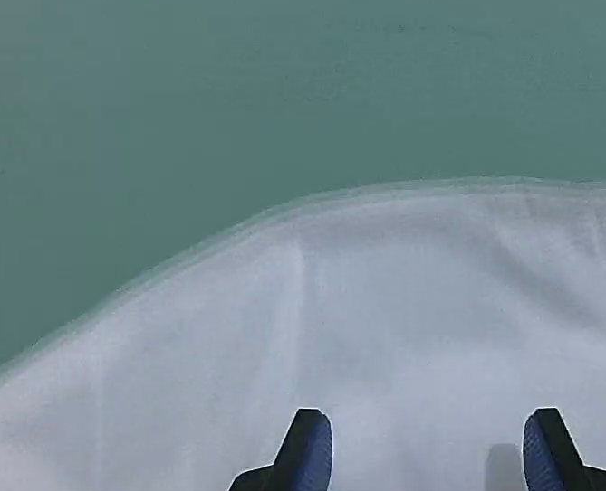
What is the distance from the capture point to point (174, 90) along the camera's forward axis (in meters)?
0.215

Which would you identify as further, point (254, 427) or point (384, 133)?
point (384, 133)

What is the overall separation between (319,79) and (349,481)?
5.91 inches

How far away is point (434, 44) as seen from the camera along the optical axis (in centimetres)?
22.7

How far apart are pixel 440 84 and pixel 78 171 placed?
14.4 centimetres

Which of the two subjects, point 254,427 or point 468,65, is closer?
point 254,427

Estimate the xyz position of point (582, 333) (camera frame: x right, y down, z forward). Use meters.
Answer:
(0.081, 0.026, 0.147)

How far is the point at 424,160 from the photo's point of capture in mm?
192

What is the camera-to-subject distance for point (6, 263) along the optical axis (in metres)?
0.176

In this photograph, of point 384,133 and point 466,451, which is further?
point 384,133

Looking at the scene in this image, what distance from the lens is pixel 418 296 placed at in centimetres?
15.4

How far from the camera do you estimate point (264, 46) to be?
22.8 cm

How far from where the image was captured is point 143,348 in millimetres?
149

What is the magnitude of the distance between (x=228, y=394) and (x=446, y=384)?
57mm

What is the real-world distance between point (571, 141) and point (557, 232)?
0.177ft

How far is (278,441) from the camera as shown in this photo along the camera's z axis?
0.135 metres

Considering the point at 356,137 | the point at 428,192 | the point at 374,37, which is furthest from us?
the point at 374,37

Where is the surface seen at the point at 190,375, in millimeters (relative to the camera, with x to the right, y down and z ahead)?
(-31, 34, 145)

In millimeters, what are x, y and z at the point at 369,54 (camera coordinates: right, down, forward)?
(25, -80, 223)

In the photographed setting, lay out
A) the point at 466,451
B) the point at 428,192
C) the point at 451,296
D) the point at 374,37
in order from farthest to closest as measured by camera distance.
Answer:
the point at 374,37
the point at 428,192
the point at 451,296
the point at 466,451

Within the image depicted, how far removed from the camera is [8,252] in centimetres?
17.8

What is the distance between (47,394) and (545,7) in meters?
0.273

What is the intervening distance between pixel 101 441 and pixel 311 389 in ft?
0.190
